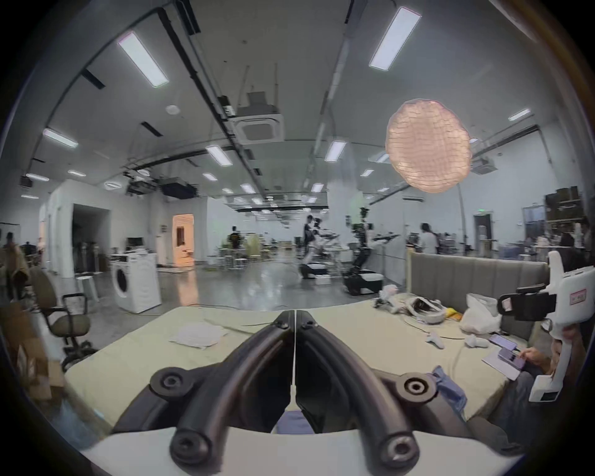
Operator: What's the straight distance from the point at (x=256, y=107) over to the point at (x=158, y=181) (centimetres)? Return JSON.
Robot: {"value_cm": 562.7}
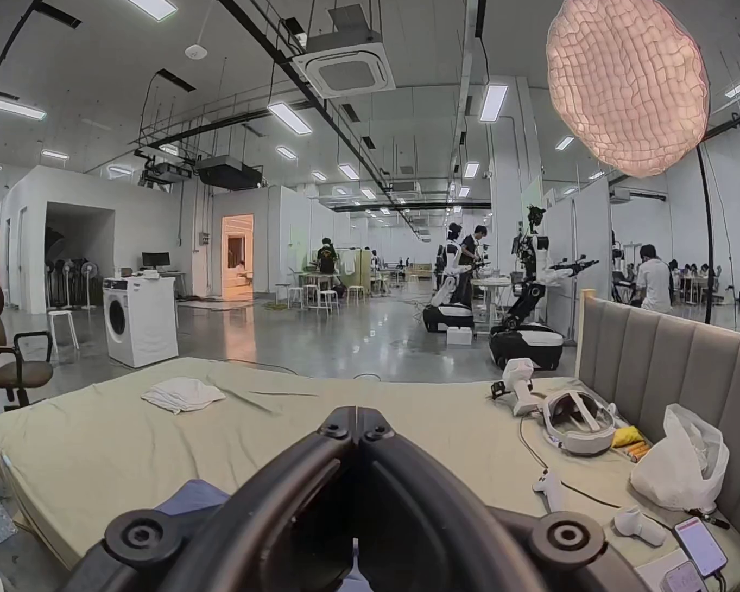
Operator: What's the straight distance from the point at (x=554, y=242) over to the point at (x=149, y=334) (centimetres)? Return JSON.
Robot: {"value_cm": 498.1}
